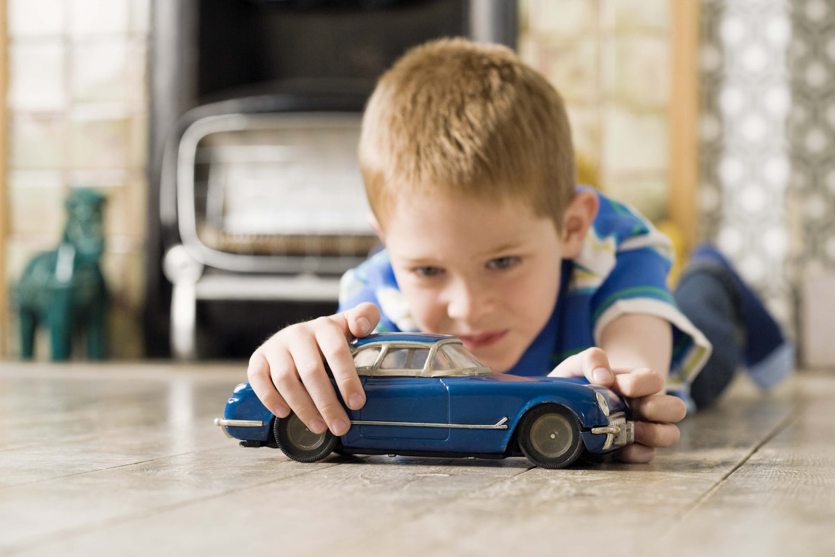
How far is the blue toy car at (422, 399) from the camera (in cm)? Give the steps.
Edges: (213, 420), (634, 434)
Real size ≈ 24.5 cm
Apparent size = √((634 - 213)² + (434 - 420)²) = 421 px
Focal length ≈ 1940 px
Depth = focal length × real size / apparent size = 1940 × 24.5 / 421 = 112.9 cm
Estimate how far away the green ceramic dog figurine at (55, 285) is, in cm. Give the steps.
Edges: (84, 188), (89, 359)
Real size ≈ 21.1 cm
Apparent size = √((89 - 84)² + (359 - 188)²) = 171 px
Depth = focal length × real size / apparent size = 1940 × 21.1 / 171 = 239.4 cm
